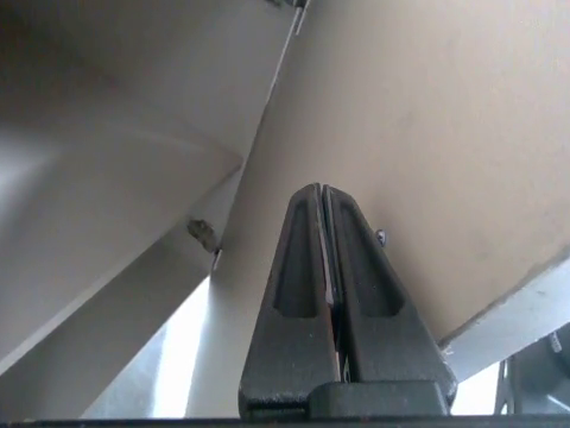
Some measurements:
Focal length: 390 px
how far away is pixel (x=71, y=181) from the camera in this shot
A) 0.784 metres B) 0.411 metres
-> B) 0.411 metres
Does the camera see pixel (x=61, y=168) from a shorter distance than pixel (x=175, y=357)?
A) Yes B) No
-> A) Yes
Check: pixel (x=78, y=282) nearer than 0.7 metres to camera?
A) Yes B) No
-> A) Yes
If I drew a straight line from pixel (x=185, y=288) to pixel (x=247, y=143), how long would it be?
A) 0.313 metres B) 0.156 metres
-> A) 0.313 metres
the depth at pixel (x=247, y=143)?
A) 0.501 metres B) 0.234 metres C) 0.109 metres D) 0.051 metres
-> A) 0.501 metres
